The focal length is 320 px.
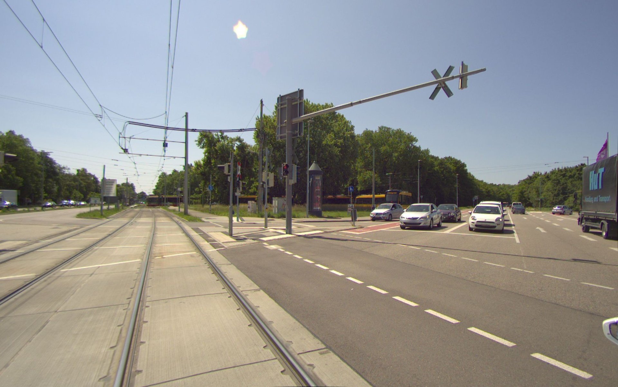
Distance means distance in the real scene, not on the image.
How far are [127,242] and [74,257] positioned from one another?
2729 millimetres

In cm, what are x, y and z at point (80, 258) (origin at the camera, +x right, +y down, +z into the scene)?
(-594, 154, 815)

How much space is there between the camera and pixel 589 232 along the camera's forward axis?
16.8 m

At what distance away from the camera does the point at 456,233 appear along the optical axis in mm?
14453

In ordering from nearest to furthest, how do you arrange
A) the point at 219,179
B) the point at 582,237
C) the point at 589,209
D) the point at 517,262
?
the point at 517,262, the point at 582,237, the point at 589,209, the point at 219,179

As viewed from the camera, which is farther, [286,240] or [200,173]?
[200,173]

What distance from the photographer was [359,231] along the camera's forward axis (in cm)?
1521

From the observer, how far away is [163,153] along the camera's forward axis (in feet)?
104

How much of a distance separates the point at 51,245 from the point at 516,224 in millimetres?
24495

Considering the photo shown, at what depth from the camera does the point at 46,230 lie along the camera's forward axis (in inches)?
572

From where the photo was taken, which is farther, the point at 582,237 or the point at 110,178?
the point at 110,178

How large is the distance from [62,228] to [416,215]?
18.3 m

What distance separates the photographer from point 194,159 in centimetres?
5718

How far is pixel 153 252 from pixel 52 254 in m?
2.57

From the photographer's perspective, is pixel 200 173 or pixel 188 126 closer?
pixel 188 126

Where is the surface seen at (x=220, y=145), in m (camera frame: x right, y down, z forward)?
(-14.93, -7.85, 52.02)

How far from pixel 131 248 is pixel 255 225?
8.63m

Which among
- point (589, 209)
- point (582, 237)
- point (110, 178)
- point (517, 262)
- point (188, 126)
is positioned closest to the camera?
point (517, 262)

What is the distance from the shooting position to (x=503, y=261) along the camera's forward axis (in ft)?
26.3

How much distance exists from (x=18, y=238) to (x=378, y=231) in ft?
47.2

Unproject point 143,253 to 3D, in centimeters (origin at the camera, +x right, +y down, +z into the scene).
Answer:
(-478, 157, 905)

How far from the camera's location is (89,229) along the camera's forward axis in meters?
15.8

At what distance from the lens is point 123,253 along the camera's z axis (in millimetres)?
9043
